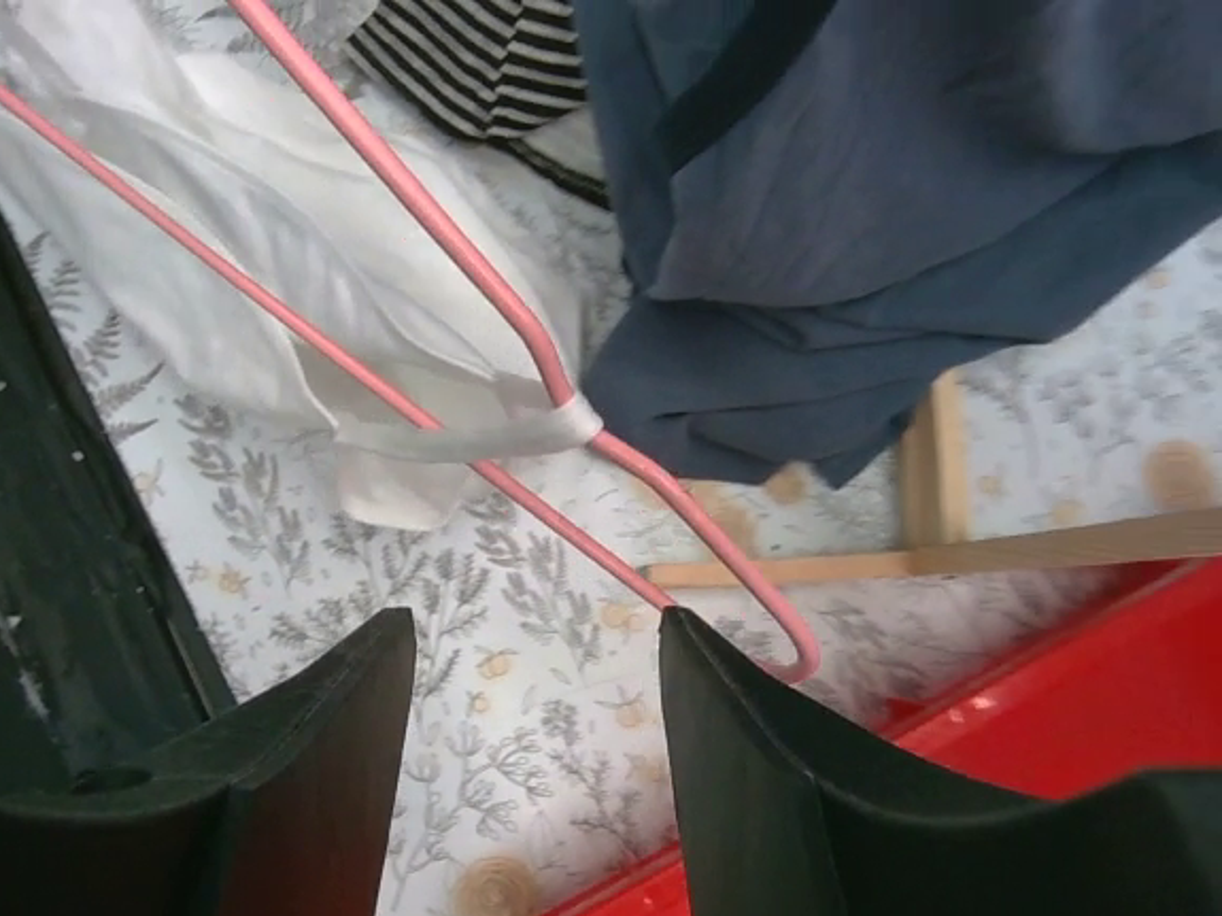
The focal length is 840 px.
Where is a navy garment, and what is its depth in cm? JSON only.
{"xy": [931, 190], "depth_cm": 29.3}
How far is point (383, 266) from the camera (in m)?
0.39
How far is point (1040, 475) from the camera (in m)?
0.42
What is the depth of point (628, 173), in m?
0.35
